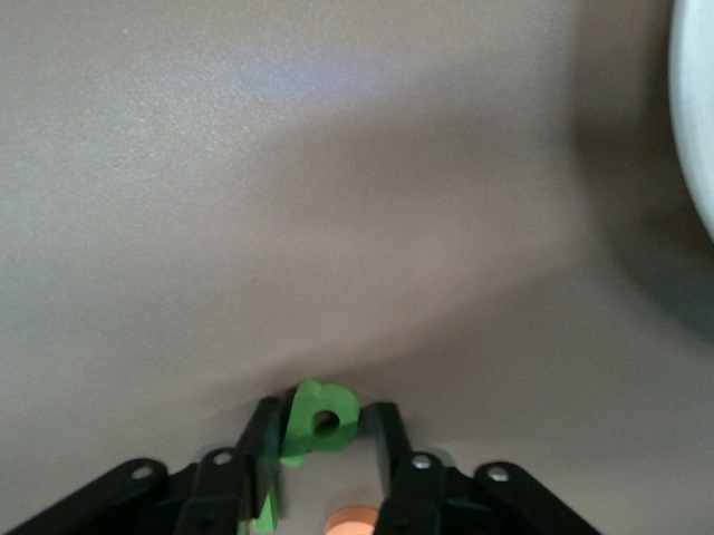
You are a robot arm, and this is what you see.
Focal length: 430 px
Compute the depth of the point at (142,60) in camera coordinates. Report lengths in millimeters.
123 millimeters or so.
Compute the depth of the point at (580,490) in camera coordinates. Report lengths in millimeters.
161 millimeters or so.
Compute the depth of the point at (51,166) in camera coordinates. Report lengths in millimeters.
133 millimeters or so.
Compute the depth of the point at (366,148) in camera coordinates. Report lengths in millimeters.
128 millimeters or so.
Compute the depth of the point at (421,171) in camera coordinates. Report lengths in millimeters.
129 millimeters or so.
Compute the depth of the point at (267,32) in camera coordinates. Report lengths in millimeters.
120 millimeters or so.
